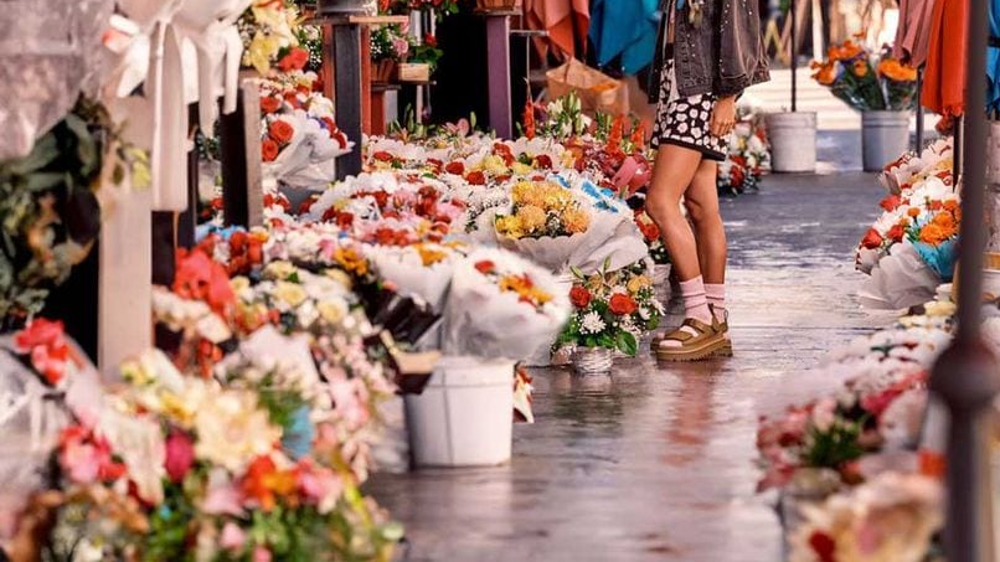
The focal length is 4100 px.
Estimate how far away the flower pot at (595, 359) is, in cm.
1551.9
